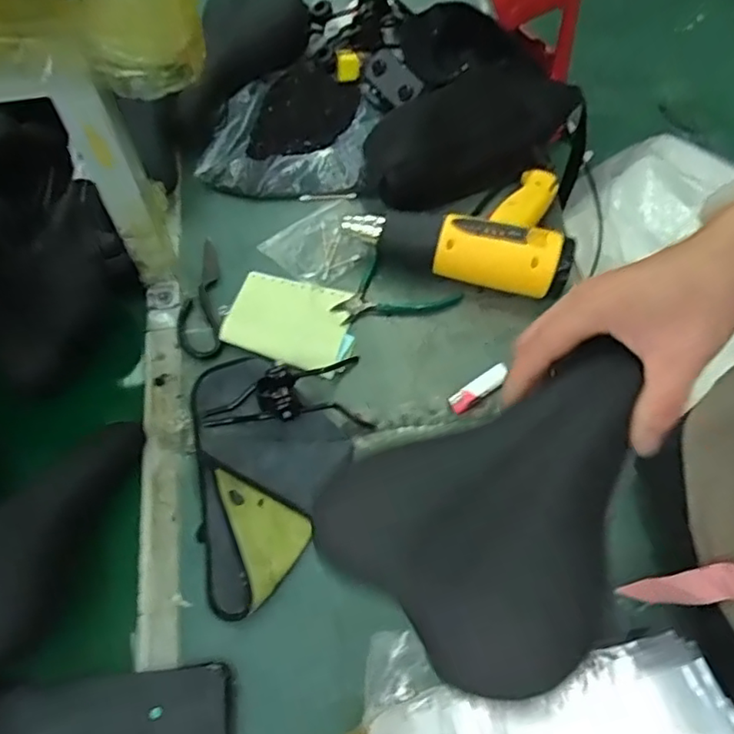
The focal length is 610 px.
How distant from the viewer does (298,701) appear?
1.733ft

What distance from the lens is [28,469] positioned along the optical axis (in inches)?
23.51

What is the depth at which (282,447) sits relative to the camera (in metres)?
0.625

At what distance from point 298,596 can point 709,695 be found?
13.62 inches

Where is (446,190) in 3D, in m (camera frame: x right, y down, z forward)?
(0.098, -0.220, 0.809)

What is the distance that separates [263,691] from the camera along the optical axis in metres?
0.529

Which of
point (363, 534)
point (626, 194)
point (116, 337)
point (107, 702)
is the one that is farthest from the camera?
point (626, 194)

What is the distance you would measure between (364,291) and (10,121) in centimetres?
44.7

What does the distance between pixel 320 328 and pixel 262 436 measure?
0.516 feet

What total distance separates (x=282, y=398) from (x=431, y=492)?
13.15 inches

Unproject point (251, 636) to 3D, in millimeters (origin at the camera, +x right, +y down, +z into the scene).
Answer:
(-111, 258, 552)

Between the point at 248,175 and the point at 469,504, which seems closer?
the point at 469,504

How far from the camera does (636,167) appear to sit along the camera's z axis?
1344 mm

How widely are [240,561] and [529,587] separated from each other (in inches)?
13.86

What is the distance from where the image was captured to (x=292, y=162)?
83.4 cm

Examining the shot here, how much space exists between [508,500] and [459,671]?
0.286ft

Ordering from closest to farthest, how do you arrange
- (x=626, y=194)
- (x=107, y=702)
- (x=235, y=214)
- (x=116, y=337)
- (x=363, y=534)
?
(x=363, y=534) → (x=107, y=702) → (x=116, y=337) → (x=235, y=214) → (x=626, y=194)

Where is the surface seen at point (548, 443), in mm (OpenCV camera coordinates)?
(95, 41, 324)

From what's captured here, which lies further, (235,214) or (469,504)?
(235,214)

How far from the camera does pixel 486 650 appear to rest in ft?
0.935

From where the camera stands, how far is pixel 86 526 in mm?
576

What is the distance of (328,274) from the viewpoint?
766 mm
